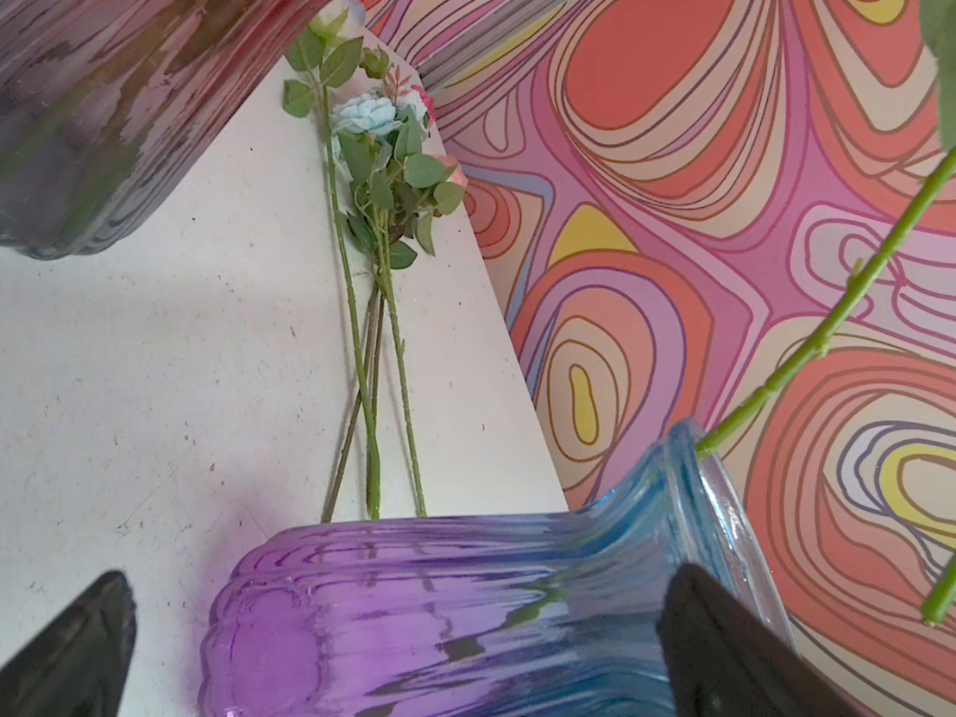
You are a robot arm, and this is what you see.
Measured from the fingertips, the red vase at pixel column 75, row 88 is 19.6 centimetres away.
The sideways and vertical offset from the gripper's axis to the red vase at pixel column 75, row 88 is 11.2 centimetres to the left and 5.1 centimetres up.
